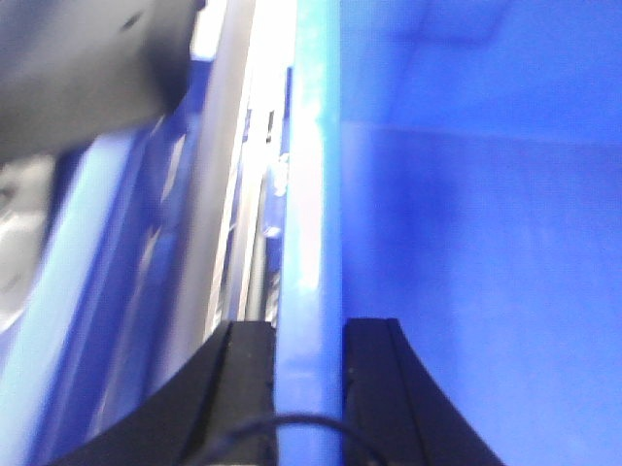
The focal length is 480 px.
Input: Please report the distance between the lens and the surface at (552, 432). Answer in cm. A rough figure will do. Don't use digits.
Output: Twenty-five centimetres.
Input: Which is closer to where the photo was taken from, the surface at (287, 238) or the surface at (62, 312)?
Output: The surface at (287, 238).
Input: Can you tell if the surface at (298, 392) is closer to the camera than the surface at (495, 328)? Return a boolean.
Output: True
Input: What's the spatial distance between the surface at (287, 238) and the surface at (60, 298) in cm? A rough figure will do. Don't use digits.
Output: Ten centimetres.
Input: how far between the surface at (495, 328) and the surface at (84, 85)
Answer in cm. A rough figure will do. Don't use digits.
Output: Twenty-six centimetres.
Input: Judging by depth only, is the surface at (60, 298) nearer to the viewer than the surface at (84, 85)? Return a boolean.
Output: True
